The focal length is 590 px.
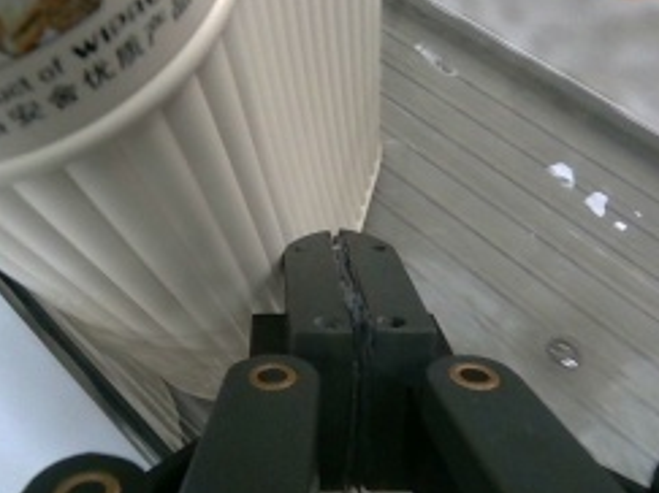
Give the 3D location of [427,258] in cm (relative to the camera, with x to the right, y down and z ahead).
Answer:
(2.7, 0.3, 16.7)

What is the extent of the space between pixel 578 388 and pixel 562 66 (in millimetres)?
99

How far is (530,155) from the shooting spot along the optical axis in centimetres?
17.9

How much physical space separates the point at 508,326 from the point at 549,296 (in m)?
0.014

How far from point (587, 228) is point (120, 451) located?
13.8 cm

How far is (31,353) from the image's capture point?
0.529 feet

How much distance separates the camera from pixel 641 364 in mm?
154

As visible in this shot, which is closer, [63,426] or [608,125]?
[63,426]

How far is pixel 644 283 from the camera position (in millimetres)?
162

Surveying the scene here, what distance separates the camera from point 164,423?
150mm

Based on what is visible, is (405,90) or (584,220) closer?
(584,220)

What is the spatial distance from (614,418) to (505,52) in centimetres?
11.5

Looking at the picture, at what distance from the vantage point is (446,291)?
163mm

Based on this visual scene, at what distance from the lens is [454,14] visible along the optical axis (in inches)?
7.89

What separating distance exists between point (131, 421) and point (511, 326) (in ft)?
0.336

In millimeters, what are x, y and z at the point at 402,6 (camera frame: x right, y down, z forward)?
(25, -83, 205)

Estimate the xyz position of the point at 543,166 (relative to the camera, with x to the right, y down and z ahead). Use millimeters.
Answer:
(62, -23, 177)

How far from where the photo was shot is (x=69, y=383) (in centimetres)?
15.7

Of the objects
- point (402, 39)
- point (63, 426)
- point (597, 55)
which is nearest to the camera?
point (63, 426)

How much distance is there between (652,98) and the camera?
174mm

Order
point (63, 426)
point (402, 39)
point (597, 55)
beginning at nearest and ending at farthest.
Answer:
point (63, 426) → point (597, 55) → point (402, 39)

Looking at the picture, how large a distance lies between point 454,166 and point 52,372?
0.426ft

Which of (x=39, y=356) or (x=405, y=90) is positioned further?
(x=405, y=90)
